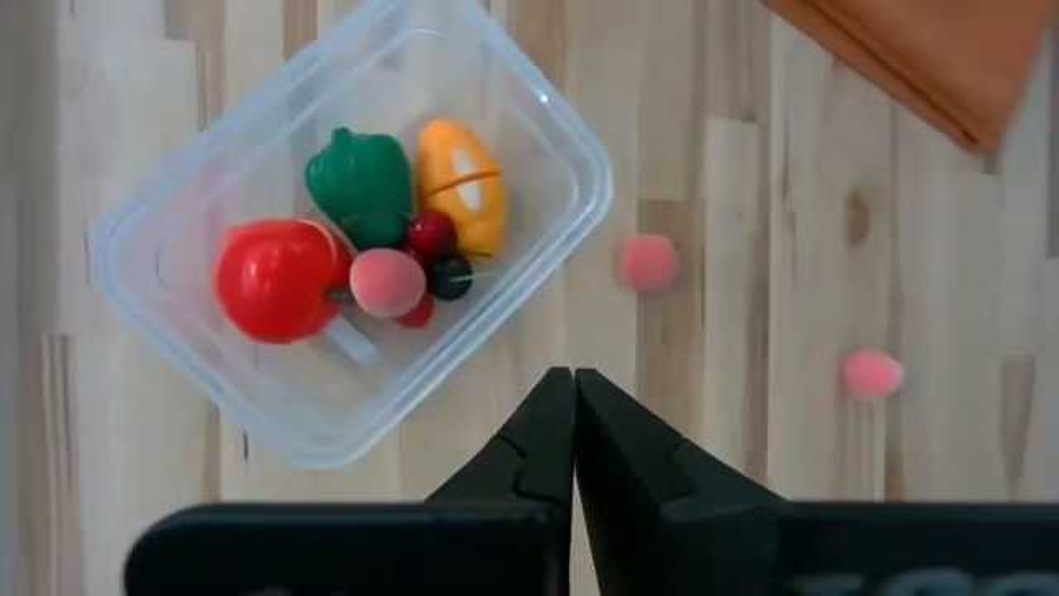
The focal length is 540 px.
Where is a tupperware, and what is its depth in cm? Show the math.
Position in the image: (417, 60)
Endpoints: (192, 378), (530, 62)
Span in the image = √((530 - 192)² + (378 - 62)²) = 463 px
True span ≈ 24.1 cm
Depth = focal length · true span / span in the image = 540 · 24.1 / 463 = 28.1 cm
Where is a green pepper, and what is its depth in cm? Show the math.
Position in the image: (358, 173)
Endpoints: (359, 134), (359, 249)
Span in the image = 249 - 134 = 115 px
True span ≈ 5.2 cm
Depth = focal length · true span / span in the image = 540 · 5.2 / 115 = 24.4 cm
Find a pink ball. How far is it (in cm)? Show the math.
Position in the image: (388, 278)
Endpoints: (349, 283), (426, 283)
Span in the image = 426 - 349 = 77 px
True span ≈ 3.3 cm
Depth = focal length · true span / span in the image = 540 · 3.3 / 77 = 23.1 cm
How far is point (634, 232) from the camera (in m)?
0.311
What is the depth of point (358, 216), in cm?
24.5
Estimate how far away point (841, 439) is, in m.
0.341
